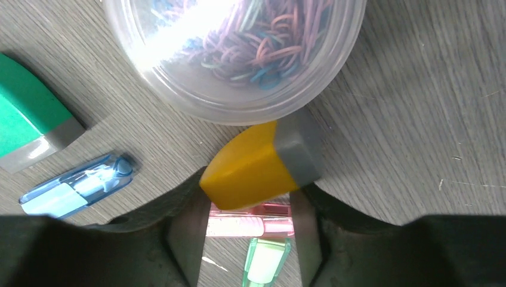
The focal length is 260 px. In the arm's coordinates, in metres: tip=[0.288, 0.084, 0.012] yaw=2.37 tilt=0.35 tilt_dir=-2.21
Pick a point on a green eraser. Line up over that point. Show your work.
Green eraser: pixel (41, 128)
Spot straight below the gripper: (249, 170)
Offset right in the image ≈ -0.098 m
Offset up in the image ≈ 0.036 m
Image right, in the arm's axes = (cos(yaw), sin(yaw)) = (cos(2.37), sin(2.37)) = (-0.717, 0.697)
Image up, in the arm's axes = (-sin(yaw), cos(yaw)) = (-0.697, -0.717)
Move = offset right × image right + offset up × image up = -0.098 × (-0.717, 0.697) + 0.036 × (-0.697, -0.717) = (0.045, -0.094) m
New position = tip + move = (0.288, 0.084) + (0.045, -0.094) = (0.333, -0.010) m
Distance to move = √(0.045² + (-0.094)²) = 0.104 m
Lined up to begin with (within 0.02 m)? 0.104 ≥ 0.02, so no
